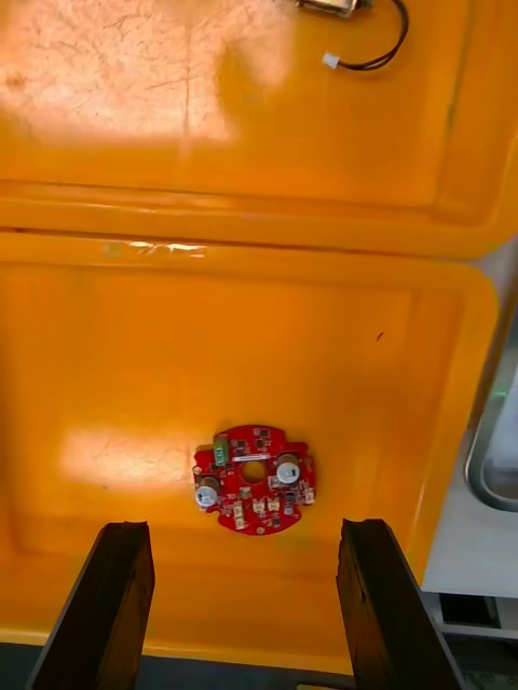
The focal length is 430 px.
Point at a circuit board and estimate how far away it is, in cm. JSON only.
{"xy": [256, 480], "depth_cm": 32.6}
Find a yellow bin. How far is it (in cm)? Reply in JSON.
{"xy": [108, 380], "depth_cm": 30.9}
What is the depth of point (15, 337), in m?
0.302
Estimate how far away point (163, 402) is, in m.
0.313
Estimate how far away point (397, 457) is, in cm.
29.5
